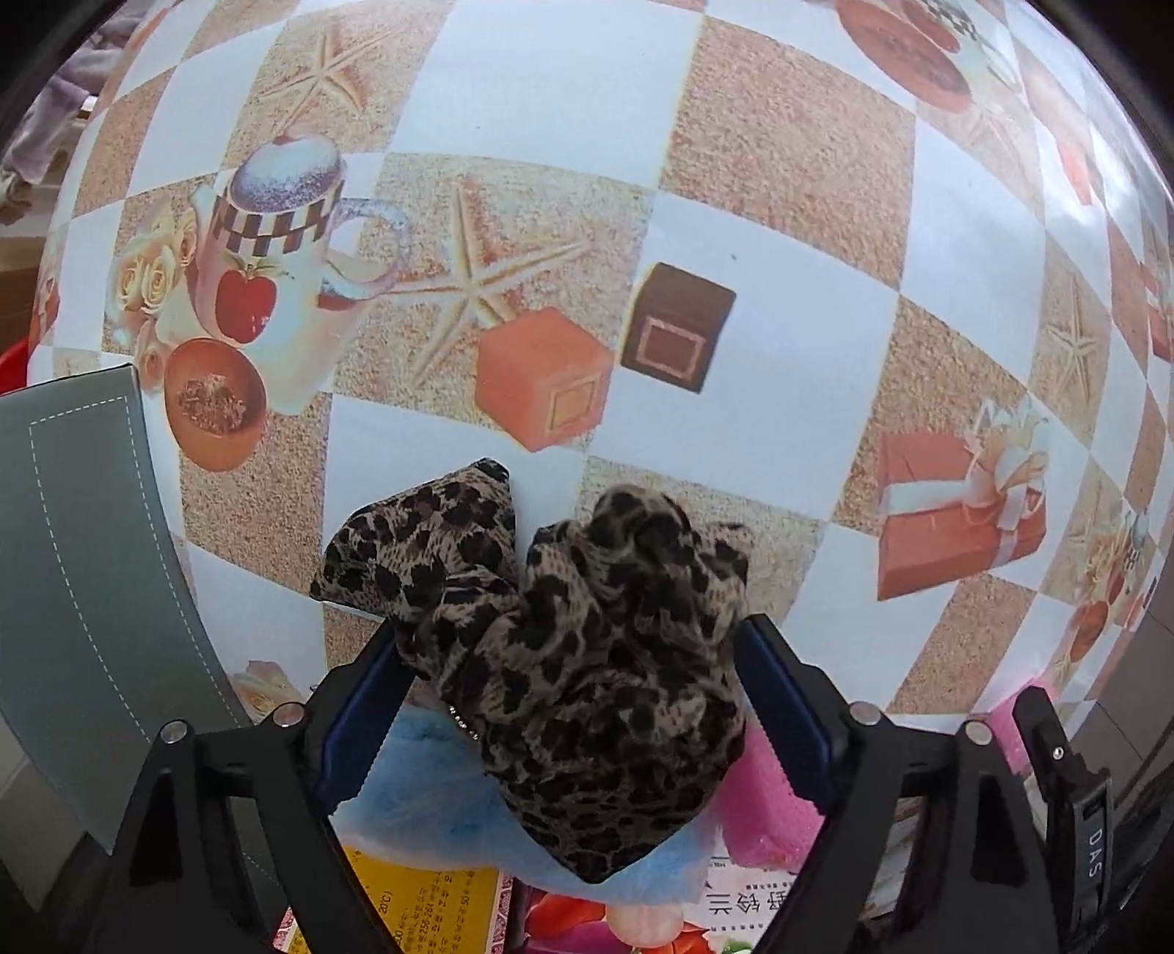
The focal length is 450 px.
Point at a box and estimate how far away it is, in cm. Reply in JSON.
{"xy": [544, 376], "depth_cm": 9.7}
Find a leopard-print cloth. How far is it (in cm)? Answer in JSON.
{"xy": [593, 680], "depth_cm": 8.1}
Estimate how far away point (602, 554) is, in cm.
8.3
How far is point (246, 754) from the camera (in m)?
0.053
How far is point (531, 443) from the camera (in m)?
0.102
